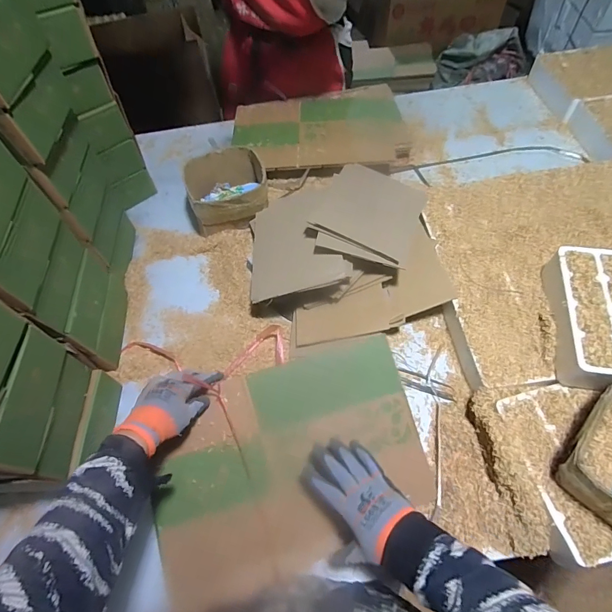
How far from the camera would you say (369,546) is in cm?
47.4

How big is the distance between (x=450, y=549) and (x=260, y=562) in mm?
311

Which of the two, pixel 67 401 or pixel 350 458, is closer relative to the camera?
pixel 350 458

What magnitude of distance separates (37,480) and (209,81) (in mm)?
1656

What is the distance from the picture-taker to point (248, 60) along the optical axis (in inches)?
44.83

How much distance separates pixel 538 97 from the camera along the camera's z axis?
46.07 inches

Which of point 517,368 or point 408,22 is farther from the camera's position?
point 408,22

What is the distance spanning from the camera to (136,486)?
0.454 meters

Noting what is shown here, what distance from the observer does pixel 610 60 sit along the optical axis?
3.617 ft

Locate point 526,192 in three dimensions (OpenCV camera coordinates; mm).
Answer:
(498, -254, 876)

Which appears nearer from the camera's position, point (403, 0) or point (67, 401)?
point (67, 401)

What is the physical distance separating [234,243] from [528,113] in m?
0.956

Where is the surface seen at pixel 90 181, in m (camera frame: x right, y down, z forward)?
(-0.432, -0.248, 0.770)

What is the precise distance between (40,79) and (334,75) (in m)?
0.790

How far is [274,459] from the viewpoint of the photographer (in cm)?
63.6

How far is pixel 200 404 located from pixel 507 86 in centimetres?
134.0

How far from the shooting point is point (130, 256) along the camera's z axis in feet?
3.063

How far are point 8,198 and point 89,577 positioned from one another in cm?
49.4

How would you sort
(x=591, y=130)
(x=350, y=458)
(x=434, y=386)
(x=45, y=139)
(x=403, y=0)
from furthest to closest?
(x=403, y=0) → (x=591, y=130) → (x=434, y=386) → (x=45, y=139) → (x=350, y=458)

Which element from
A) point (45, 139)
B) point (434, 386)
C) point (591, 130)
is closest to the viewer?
point (45, 139)

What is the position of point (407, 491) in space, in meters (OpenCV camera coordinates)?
(0.166, 0.303, 0.622)

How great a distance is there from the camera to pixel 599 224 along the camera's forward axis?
31.77 inches

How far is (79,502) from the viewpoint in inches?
15.84
